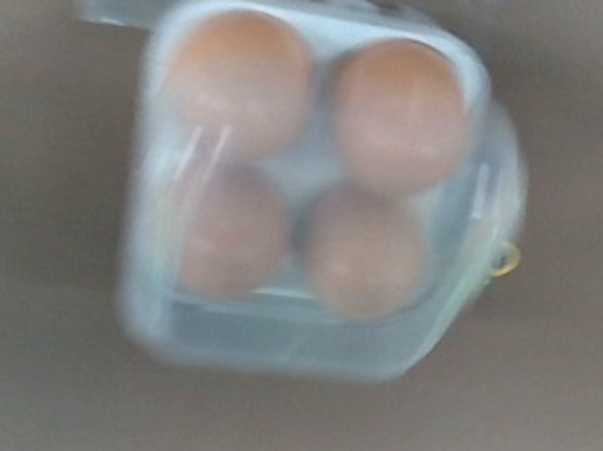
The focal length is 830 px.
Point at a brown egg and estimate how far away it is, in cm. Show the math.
Location: (403, 127)
Endpoints: (383, 44), (416, 192)
Apparent size = √((416 − 383)² + (192 − 44)²) = 152 px
True size ≈ 4.4 cm
Depth = focal length × true size / apparent size = 830 × 4.4 / 152 = 24.0 cm
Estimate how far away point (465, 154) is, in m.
0.248
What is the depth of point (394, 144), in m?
0.238
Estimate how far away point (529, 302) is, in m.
0.339
